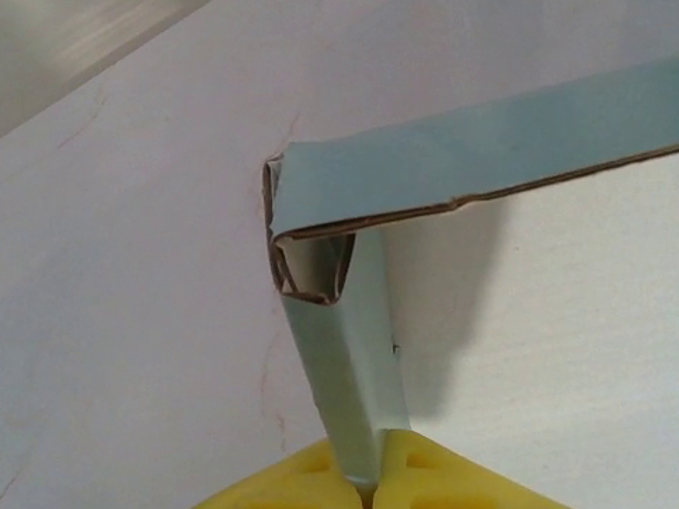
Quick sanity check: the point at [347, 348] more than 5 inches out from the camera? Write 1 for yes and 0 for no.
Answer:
0
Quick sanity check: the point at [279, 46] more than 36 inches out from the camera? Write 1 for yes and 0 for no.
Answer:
0
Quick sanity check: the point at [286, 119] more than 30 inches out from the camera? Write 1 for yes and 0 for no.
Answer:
0
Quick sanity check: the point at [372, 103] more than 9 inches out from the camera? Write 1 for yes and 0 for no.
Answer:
1
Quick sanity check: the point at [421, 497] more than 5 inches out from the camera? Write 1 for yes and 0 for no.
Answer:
0
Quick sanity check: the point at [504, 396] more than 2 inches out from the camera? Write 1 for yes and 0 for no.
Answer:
1
